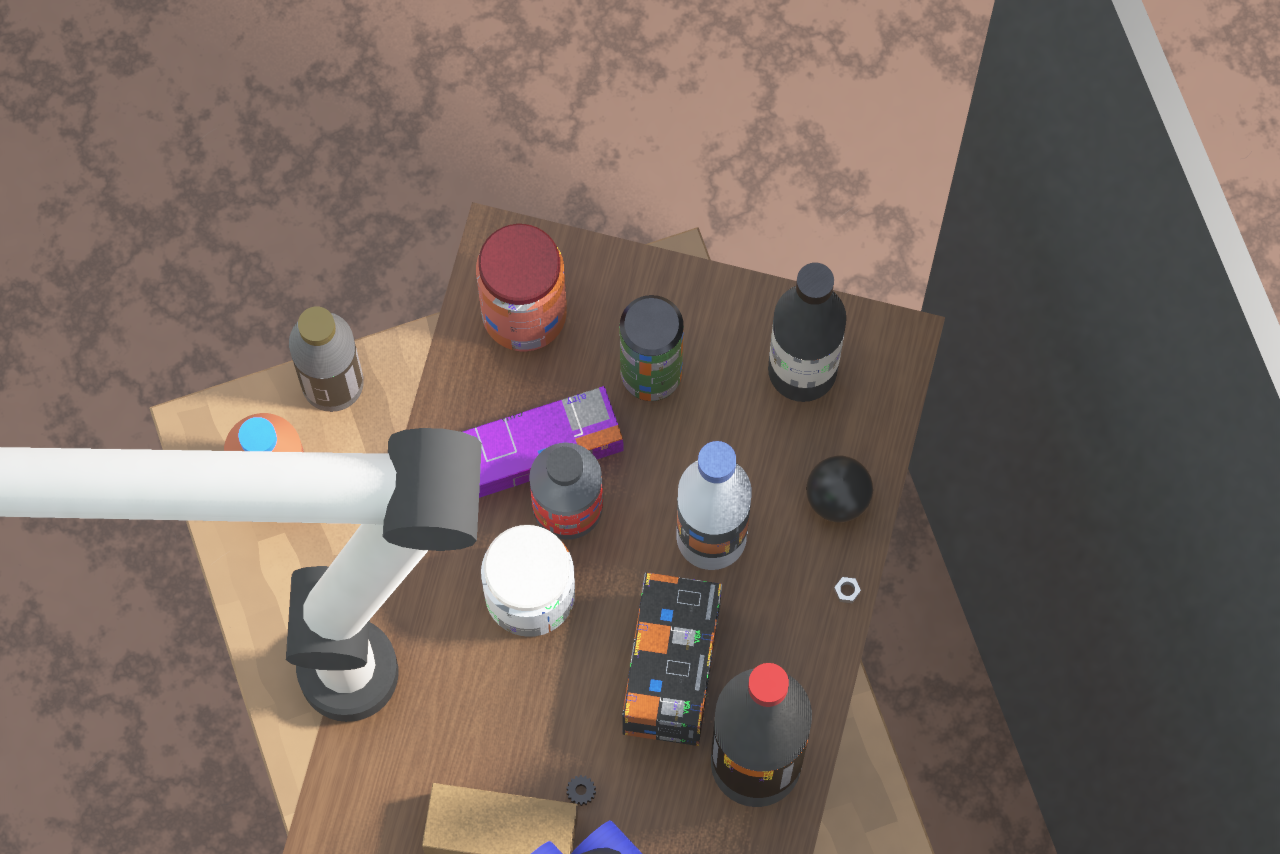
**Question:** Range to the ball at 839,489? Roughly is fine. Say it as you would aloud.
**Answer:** Two hundred ninety-two centimetres.

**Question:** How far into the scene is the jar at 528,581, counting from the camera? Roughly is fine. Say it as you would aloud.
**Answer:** Two hundred eighty-five centimetres.

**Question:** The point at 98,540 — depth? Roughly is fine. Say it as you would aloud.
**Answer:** Three hundred ninety-two centimetres.

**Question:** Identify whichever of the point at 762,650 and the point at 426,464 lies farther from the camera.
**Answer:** The point at 762,650.

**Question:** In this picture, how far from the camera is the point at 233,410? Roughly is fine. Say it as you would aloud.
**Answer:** Three hundred centimetres.

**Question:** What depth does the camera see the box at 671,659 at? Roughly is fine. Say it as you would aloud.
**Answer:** Two hundred eighty-five centimetres.

